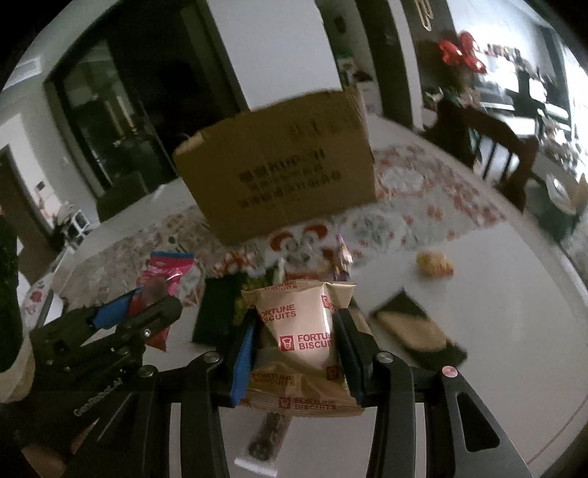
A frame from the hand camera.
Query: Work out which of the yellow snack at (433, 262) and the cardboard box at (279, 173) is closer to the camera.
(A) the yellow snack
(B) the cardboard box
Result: A
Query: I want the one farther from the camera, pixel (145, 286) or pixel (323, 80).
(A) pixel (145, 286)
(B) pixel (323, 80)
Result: B
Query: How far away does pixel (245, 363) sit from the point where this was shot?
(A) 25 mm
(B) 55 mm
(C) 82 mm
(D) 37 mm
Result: C
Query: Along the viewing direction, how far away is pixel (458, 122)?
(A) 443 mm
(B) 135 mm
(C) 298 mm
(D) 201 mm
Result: A
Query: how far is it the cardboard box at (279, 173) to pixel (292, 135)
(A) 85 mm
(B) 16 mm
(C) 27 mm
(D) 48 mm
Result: D
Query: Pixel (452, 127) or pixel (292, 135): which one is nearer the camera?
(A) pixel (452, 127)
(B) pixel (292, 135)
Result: B
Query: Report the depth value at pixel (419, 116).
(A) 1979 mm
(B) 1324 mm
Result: A
